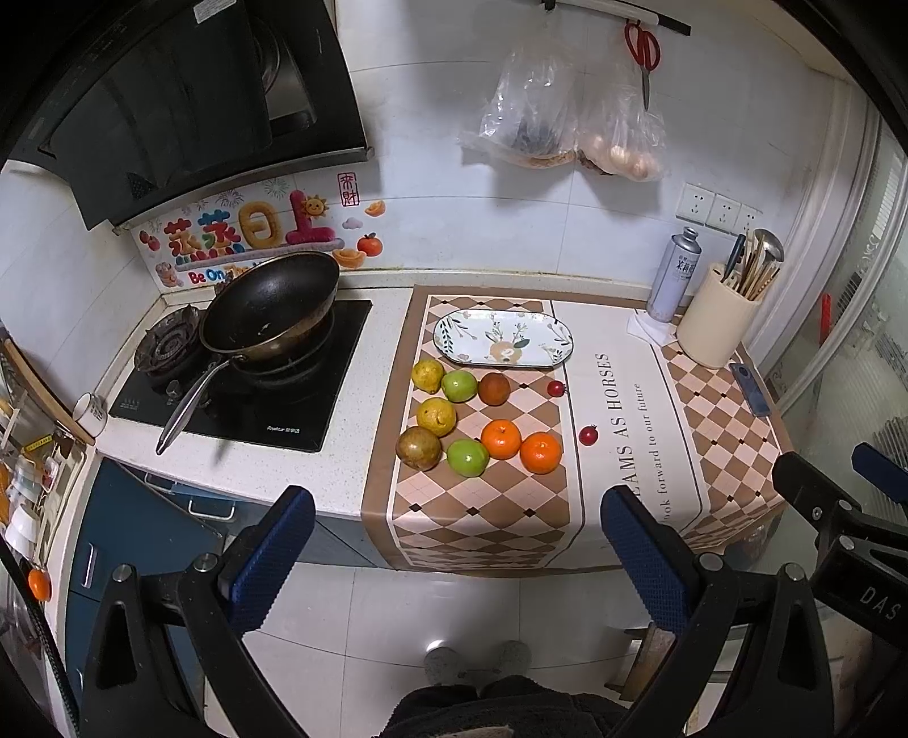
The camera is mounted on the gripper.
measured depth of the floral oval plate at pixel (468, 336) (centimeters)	71.5
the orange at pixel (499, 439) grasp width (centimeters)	5.8
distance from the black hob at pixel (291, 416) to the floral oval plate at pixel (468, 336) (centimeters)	38.6
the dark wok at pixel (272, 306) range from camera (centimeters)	70.1
